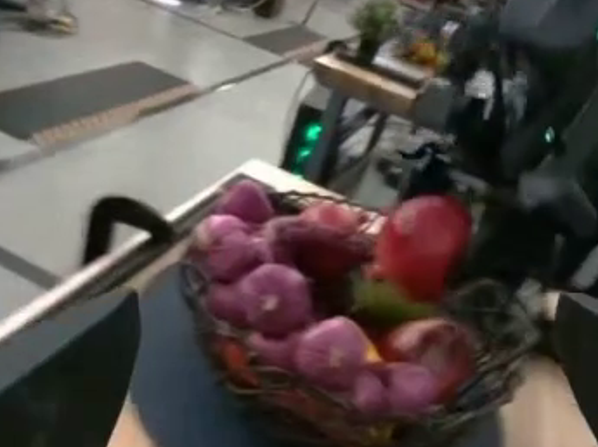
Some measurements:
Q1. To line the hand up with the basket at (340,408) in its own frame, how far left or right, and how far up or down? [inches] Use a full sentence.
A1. To center the basket at (340,408) on the tool axis, the gripper moves 0.4 inches to the right and 7.4 inches down.

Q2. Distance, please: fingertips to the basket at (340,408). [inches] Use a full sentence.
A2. The gap from the gripper tips to the basket at (340,408) is around 11.1 inches.

